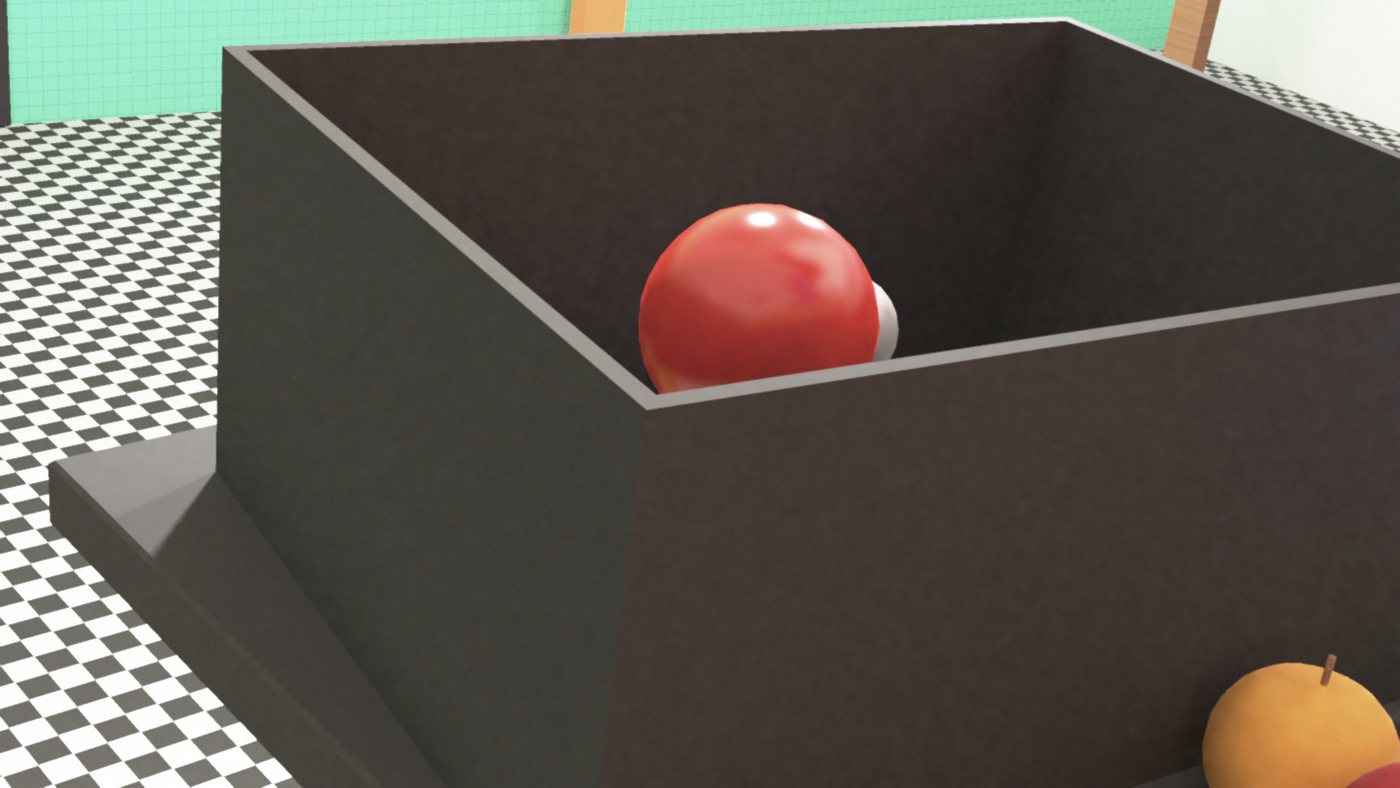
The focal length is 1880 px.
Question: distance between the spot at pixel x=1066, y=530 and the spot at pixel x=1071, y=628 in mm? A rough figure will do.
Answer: 38 mm

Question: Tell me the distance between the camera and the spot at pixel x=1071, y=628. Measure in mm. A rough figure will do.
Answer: 565 mm

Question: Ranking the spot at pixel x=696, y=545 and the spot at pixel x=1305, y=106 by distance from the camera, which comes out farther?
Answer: the spot at pixel x=1305, y=106

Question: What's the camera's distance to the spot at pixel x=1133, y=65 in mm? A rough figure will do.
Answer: 831 mm

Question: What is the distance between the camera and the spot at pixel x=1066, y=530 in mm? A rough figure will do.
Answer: 544 mm

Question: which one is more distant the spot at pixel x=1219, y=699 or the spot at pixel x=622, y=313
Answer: the spot at pixel x=622, y=313

